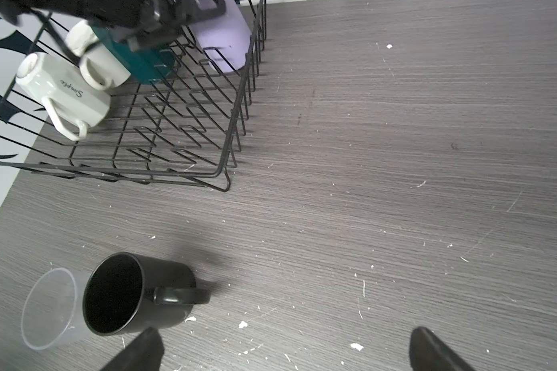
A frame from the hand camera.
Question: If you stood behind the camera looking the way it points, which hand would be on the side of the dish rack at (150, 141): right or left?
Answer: left

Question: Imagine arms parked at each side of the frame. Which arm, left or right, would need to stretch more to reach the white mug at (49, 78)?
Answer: right

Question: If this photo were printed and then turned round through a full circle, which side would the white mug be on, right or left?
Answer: left

